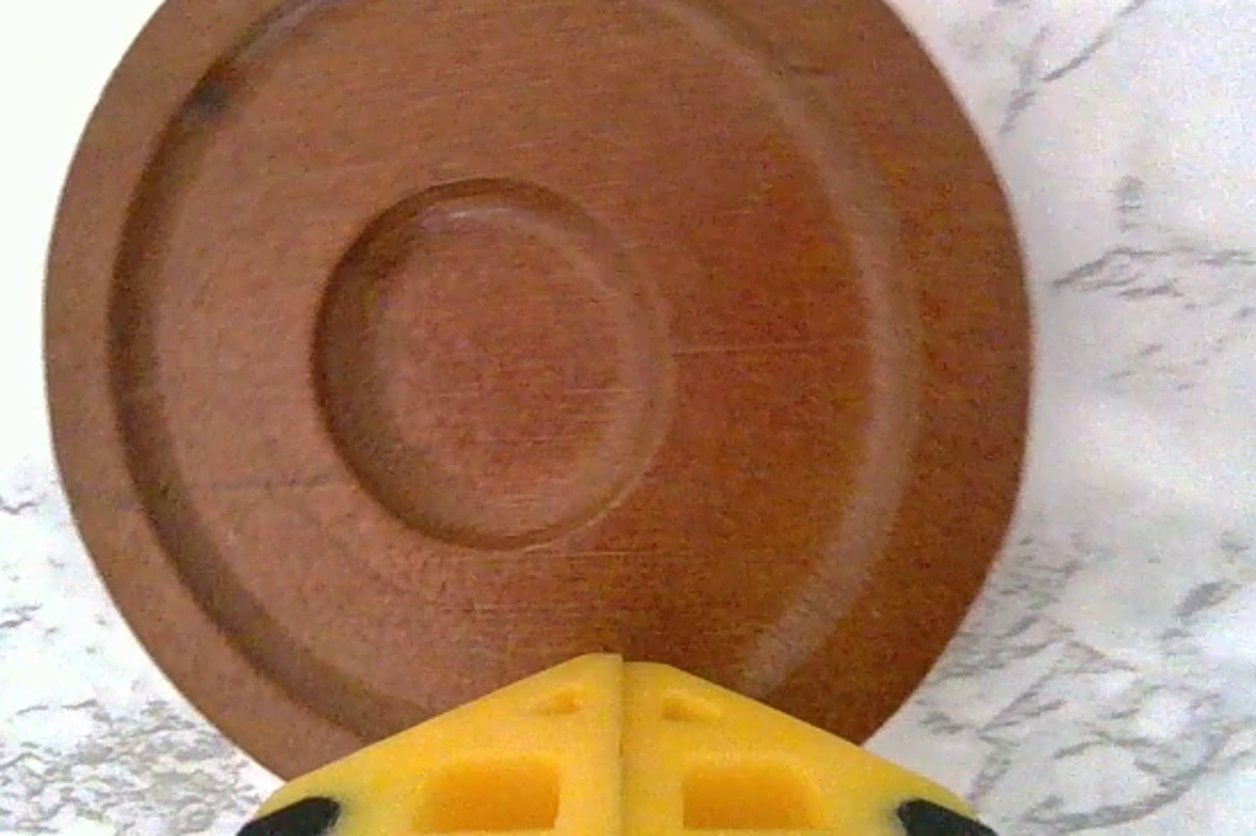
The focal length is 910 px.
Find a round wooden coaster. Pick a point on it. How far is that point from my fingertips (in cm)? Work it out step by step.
Where the fingertips would meet: at (621, 708), depth ~ 9.3 cm
Round wooden coaster: at (537, 296), depth ~ 9.7 cm
Forward = object depth - fingertip depth = 9.7 - 9.3 = 0.4 cm
Right of the fingertips ~ -0.9 cm
Down from the fingertips ~ -4.3 cm
Total distance = sqrt(forward**2 + right**2 + down**2) = sqrt(0.4**2 + (-0.9)**2 + (-4.3)**2) = 4.4 cm
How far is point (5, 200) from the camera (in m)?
0.119
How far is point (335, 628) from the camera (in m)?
0.105
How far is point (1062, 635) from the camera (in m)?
0.096
